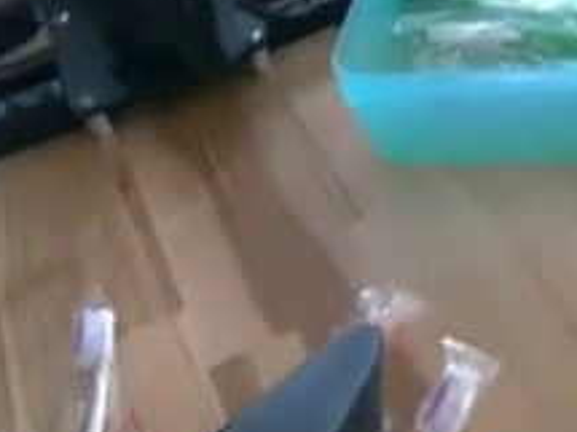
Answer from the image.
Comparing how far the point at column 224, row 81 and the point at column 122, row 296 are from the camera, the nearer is the point at column 122, row 296.
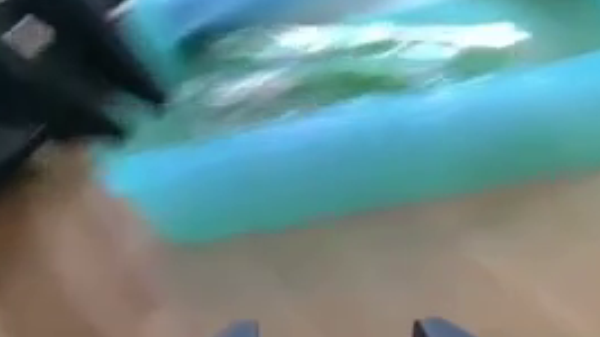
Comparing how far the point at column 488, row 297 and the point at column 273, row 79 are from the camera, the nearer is the point at column 488, row 297.
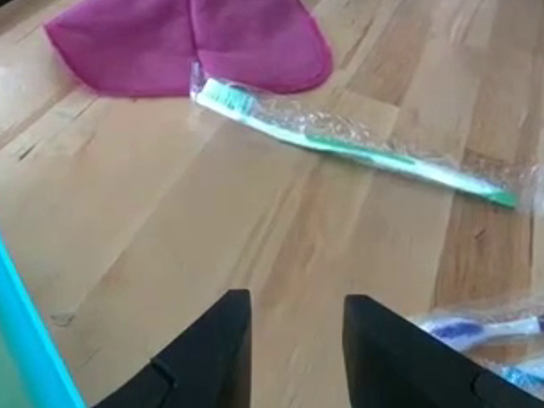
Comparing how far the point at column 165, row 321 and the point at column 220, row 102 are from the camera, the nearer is the point at column 165, row 321.
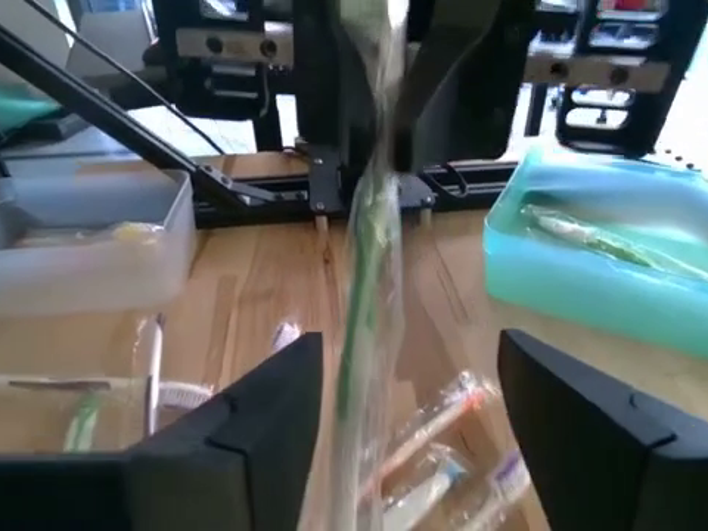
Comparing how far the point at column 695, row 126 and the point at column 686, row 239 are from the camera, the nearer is the point at column 686, row 239.
